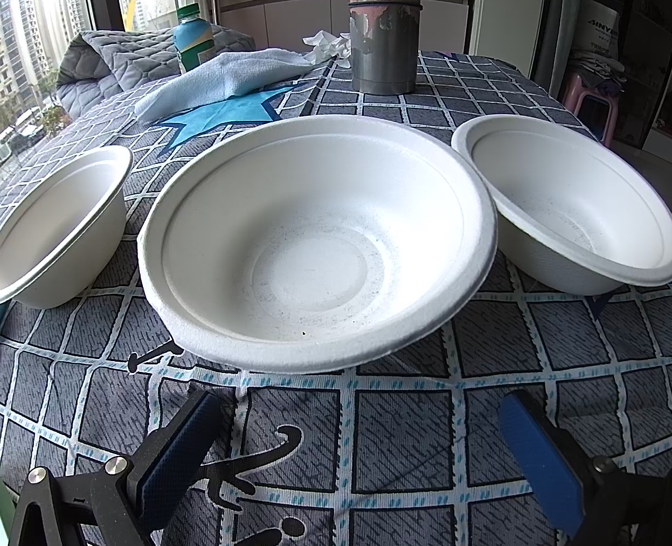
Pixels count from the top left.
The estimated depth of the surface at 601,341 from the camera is 14 cm.
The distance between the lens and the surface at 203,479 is 11 cm.
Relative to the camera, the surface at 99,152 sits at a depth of 19 cm.
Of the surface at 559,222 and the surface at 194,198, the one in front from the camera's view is the surface at 194,198.
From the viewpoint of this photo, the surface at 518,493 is 9 cm away.
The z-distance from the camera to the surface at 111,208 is 17 cm.
